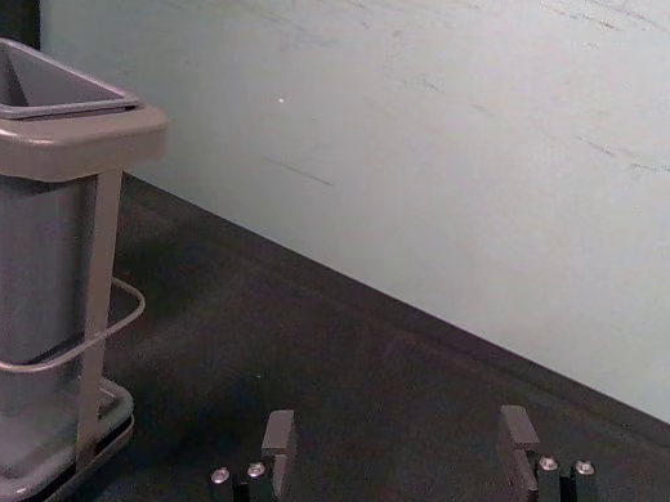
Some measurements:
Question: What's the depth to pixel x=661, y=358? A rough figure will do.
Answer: 65 centimeters

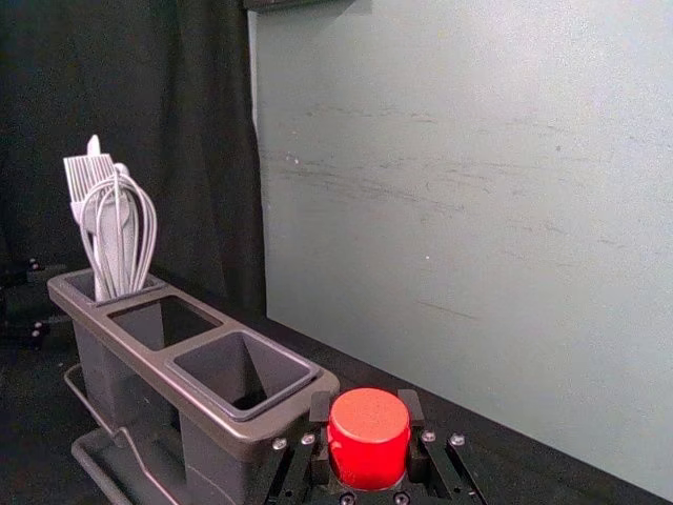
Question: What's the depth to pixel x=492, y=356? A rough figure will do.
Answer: 70 centimeters

